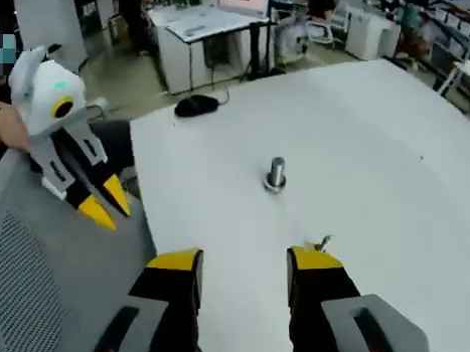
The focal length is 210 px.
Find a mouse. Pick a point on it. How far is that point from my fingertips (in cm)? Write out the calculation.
Where the fingertips would meet: at (255, 241), depth ≈ 12.8 cm
Mouse: at (197, 105), depth ≈ 50.9 cm
Forward = object depth - fingertip depth = 50.9 - 12.8 = 38.1 cm
Right of the fingertips ≈ -10.9 cm
Down from the fingertips ≈ -17.8 cm
Distance = sqrt(forward^2 + right^2 + down^2) = sqrt(38.1^2 + (-10.9)^2 + (-17.8)^2) = 43.4 cm
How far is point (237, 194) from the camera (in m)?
0.356
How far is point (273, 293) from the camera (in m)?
0.239
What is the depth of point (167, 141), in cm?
45.9
